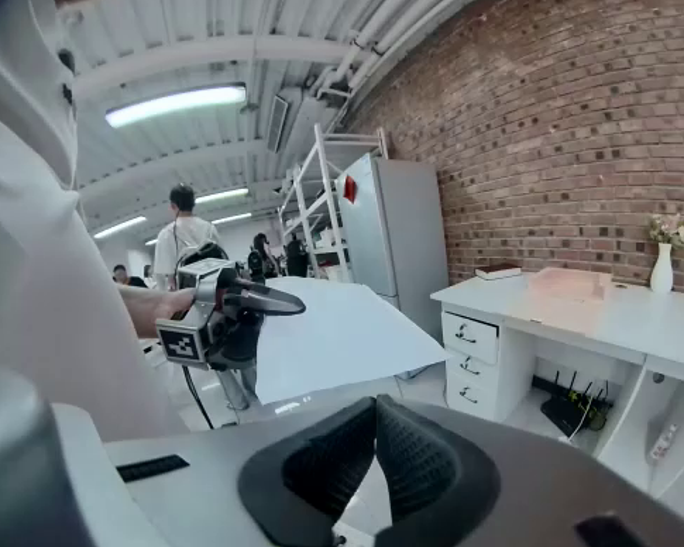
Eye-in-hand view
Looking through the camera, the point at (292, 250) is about 259cm away.
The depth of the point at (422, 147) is 160cm.
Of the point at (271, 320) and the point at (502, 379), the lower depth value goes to the point at (271, 320).
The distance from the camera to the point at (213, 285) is 25cm.
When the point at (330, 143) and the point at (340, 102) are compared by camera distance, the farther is the point at (340, 102).
